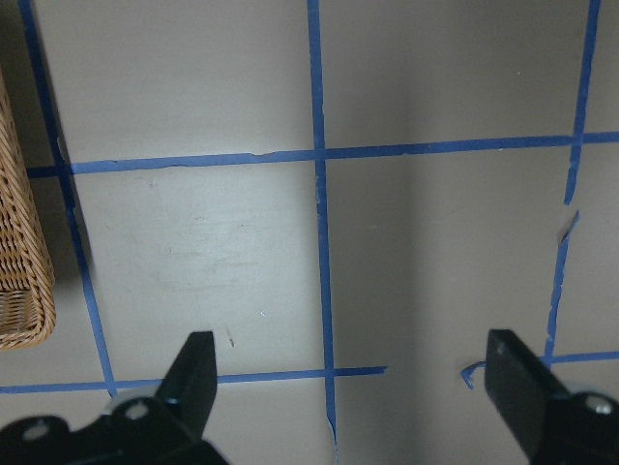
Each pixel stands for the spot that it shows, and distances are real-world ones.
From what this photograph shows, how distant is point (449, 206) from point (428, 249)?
4.6cm

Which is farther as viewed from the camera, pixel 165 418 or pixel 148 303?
pixel 148 303

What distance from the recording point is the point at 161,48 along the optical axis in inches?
14.99

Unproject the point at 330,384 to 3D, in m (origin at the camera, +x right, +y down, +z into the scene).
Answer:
(0.014, 0.167, 0.492)

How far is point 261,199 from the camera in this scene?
1.394 feet

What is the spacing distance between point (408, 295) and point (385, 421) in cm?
15.8

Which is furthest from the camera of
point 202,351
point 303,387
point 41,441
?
point 303,387

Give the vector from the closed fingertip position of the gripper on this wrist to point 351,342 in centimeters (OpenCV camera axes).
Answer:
(2.5, 7.9, 31.7)

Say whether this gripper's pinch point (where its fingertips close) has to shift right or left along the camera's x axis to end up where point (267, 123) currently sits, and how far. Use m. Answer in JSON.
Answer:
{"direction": "left", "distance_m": 0.056}

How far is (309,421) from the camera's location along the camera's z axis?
0.51m

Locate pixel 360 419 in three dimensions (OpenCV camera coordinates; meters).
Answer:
(0.048, 0.212, 0.509)

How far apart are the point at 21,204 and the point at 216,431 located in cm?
31.4

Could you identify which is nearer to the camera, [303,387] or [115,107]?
[115,107]

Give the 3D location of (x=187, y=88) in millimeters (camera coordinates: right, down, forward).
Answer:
(-113, -123, 392)

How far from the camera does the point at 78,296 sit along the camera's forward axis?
452 millimetres

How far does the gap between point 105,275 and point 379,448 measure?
356mm

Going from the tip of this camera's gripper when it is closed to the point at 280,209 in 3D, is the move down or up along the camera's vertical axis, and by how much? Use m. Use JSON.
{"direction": "up", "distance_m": 0.059}

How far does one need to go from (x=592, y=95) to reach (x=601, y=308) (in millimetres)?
219

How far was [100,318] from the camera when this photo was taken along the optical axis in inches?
18.11

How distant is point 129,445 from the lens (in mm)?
87

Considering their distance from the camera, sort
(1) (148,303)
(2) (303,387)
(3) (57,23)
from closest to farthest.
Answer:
(3) (57,23) < (1) (148,303) < (2) (303,387)

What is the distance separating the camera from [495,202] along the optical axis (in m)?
0.43

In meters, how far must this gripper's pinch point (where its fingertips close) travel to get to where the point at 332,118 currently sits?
0.28

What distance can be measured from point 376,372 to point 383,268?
12.1cm

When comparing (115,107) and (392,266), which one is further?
(392,266)

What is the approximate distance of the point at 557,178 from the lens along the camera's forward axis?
0.42 m

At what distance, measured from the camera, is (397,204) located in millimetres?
430
